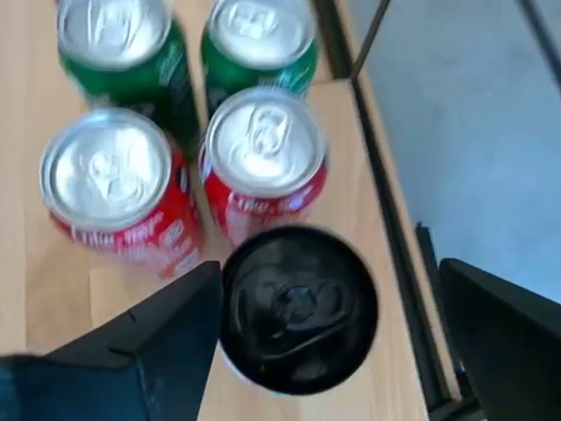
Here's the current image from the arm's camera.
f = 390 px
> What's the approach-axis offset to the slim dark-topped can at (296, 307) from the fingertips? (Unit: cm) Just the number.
1.0
